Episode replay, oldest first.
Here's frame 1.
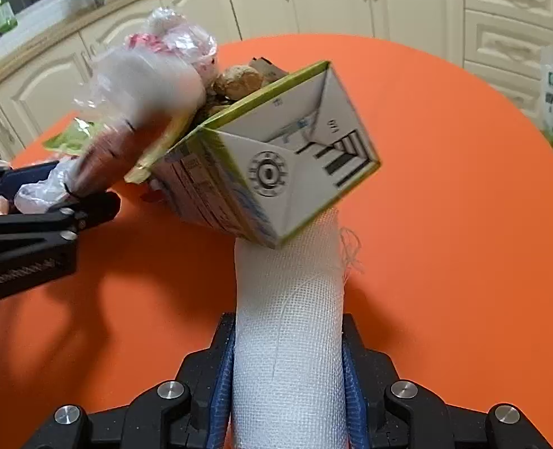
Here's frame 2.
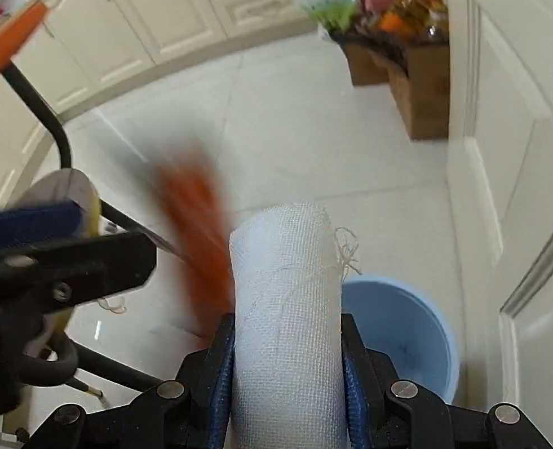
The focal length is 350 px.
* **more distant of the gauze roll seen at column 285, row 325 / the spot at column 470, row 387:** The spot at column 470, row 387
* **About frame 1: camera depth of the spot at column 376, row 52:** 32 cm
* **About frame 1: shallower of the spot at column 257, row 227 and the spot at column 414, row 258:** The spot at column 257, row 227
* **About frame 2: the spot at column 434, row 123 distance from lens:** 80 cm
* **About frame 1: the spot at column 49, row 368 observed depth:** 15 cm
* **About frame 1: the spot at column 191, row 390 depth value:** 8 cm
